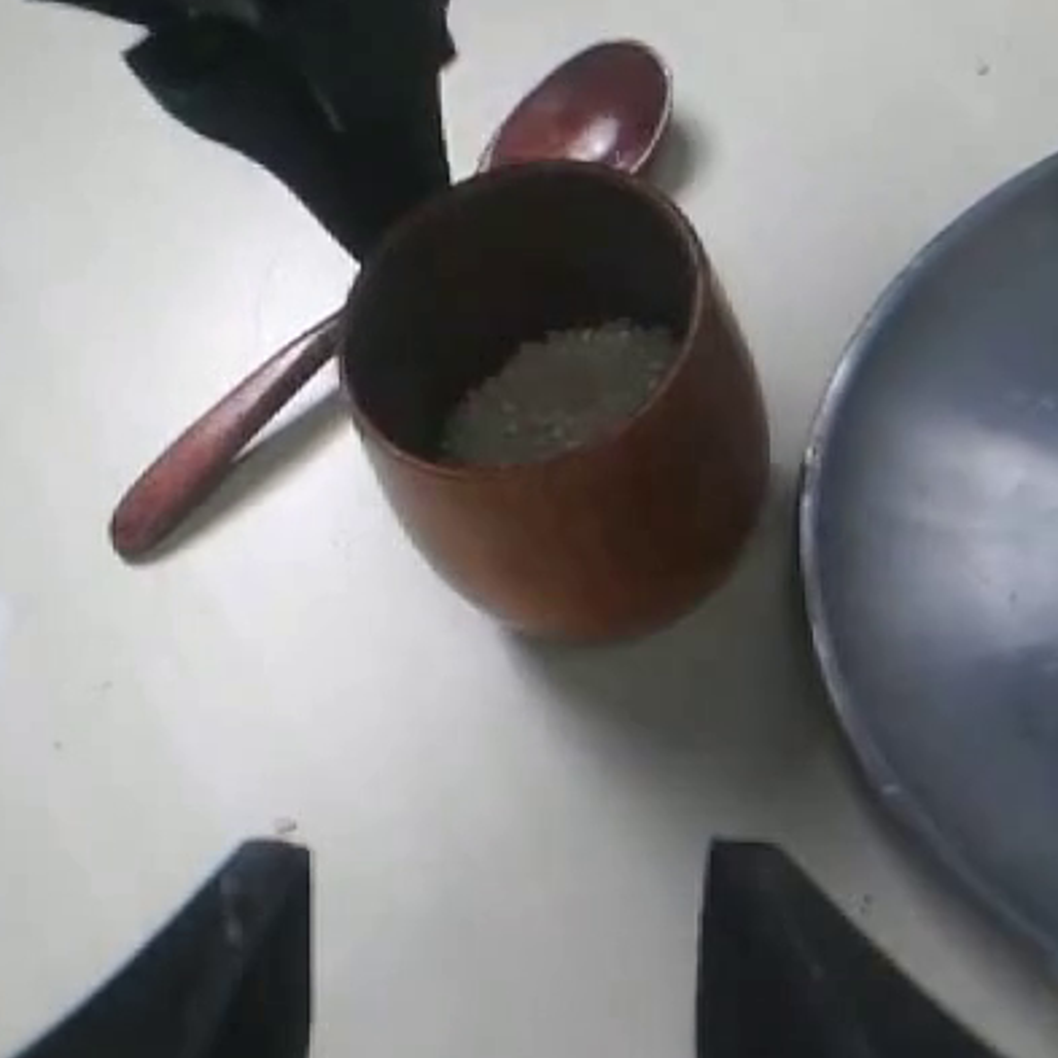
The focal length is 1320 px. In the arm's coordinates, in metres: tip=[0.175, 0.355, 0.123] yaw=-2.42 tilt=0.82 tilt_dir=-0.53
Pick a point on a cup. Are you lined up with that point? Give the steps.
Cup: pixel (604, 539)
Going straight down, the gripper lands at: (744, 1048)
Error right in the image ≈ -0.009 m
Error up in the image ≈ 0.076 m
Image right, in the arm's axes = (cos(yaw), sin(yaw)) = (cos(-2.42), sin(-2.42)) = (-0.751, -0.661)
Image up, in the arm's axes = (-sin(yaw), cos(yaw)) = (0.661, -0.751)
Move = error right * image right + error up * image up = -0.009 * (-0.751, -0.661) + 0.076 * (0.661, -0.751) = (0.057, -0.051) m
Goal = tip + move = (0.175, 0.355) + (0.057, -0.051) = (0.232, 0.304) m
Length of the move = sqrt(0.057^2 + (-0.051)^2) = 0.076 m
Lined up (within 0.02 m)? 0.076 >= 0.02, so no
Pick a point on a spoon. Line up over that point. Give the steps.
Spoon: pixel (604, 109)
Going straight down, the gripper lands at: (744, 1048)
Error right in the image ≈ -0.021 m
Error up in the image ≈ 0.224 m
Image right, in the arm's axes = (cos(yaw), sin(yaw)) = (cos(-2.42), sin(-2.42)) = (-0.751, -0.661)
Image up, in the arm's axes = (-sin(yaw), cos(yaw)) = (0.661, -0.751)
Move = error right * image right + error up * image up = -0.021 * (-0.751, -0.661) + 0.224 * (0.661, -0.751) = (0.164, -0.154) m
Goal = tip + move = (0.175, 0.355) + (0.164, -0.154) = (0.339, 0.201) m
Length of the move = sqrt(0.164^2 + (-0.154)^2) = 0.225 m
Lined up before the move (within 0.02 m)? 0.225 >= 0.02, so no
